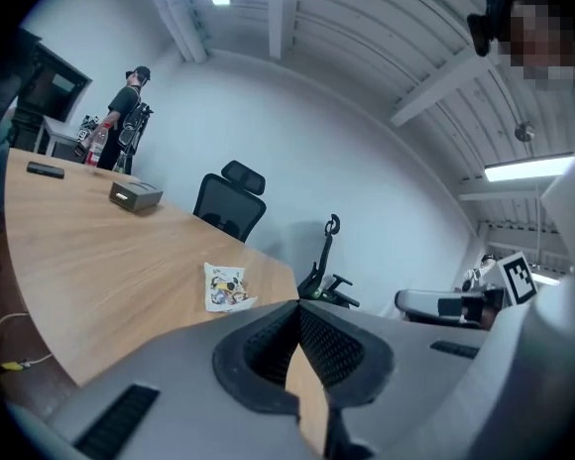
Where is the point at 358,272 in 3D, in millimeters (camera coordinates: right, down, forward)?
(894, 538, 1743)

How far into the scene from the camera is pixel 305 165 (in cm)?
158.0

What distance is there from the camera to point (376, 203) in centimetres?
167.5

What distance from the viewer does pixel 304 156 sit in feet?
5.145

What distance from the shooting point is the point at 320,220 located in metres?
1.658

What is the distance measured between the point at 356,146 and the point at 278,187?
1.098 metres

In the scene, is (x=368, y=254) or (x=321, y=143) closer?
(x=321, y=143)

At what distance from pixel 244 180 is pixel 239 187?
0.071 m

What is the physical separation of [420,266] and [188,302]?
276.2cm

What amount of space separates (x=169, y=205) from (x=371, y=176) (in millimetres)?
1988

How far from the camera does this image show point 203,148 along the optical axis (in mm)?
1476

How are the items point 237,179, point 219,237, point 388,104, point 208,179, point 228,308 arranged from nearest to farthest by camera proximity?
point 228,308 → point 219,237 → point 208,179 → point 237,179 → point 388,104

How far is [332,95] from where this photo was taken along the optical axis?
1440 millimetres

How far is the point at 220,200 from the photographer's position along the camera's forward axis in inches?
42.19

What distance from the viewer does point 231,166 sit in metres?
1.062

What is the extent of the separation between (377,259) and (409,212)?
0.824m

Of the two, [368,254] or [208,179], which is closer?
[208,179]

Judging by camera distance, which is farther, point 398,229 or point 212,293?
point 398,229

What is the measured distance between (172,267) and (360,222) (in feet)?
5.933

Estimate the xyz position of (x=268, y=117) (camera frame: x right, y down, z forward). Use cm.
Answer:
(-23.5, -130.1, 148.8)

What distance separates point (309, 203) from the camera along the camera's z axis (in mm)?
1632

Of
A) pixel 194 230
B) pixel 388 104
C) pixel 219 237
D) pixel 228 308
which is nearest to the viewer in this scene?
pixel 228 308

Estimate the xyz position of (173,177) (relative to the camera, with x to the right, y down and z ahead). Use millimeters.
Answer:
(-1331, -604, 1476)
